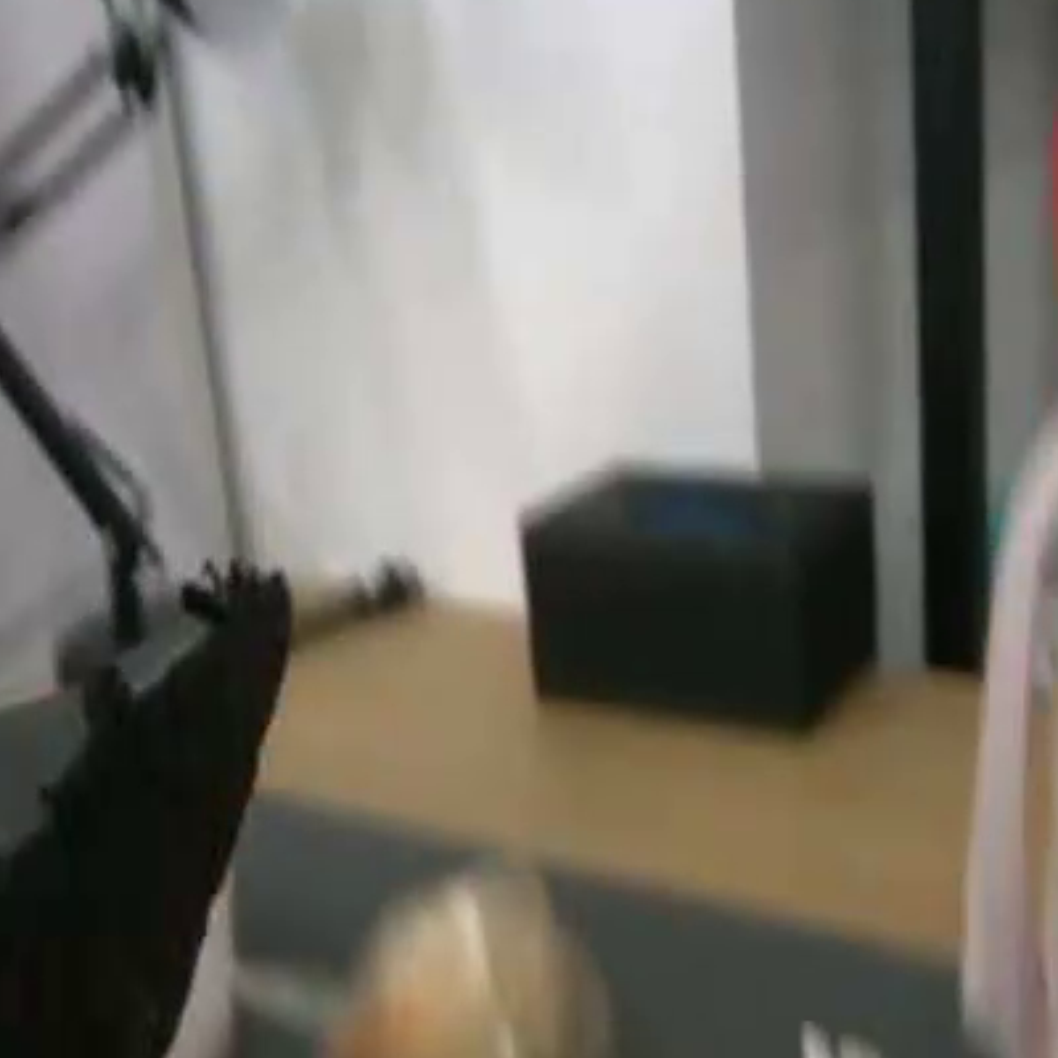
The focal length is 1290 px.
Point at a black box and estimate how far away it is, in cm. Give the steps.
Pixel: (710, 596)
Edge pixels: (526, 585), (874, 607)
Size in pixels = √((874 − 526)² + (607 − 585)²) = 349 px
True size ≈ 22.9 cm
Distance = focal length × true size / size in pixels = 1290 × 22.9 / 349 = 84.6 cm
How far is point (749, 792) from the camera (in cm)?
72.9
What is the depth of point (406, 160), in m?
1.012
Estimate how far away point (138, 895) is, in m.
0.096
